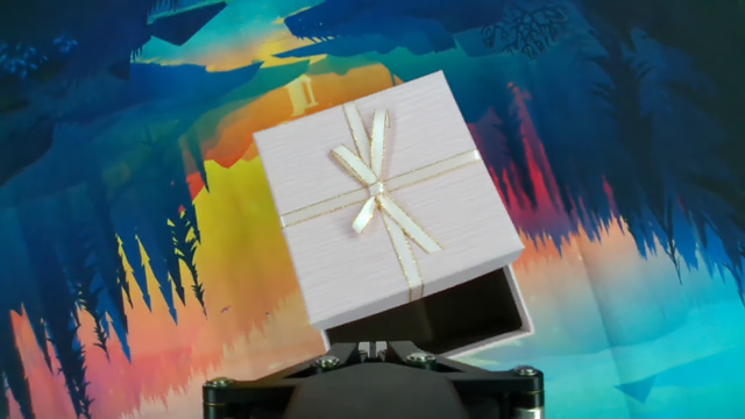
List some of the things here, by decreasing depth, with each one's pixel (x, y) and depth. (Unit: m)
white gift box: [466, 319]; 0.435 m
white gift box: [387, 200]; 0.368 m

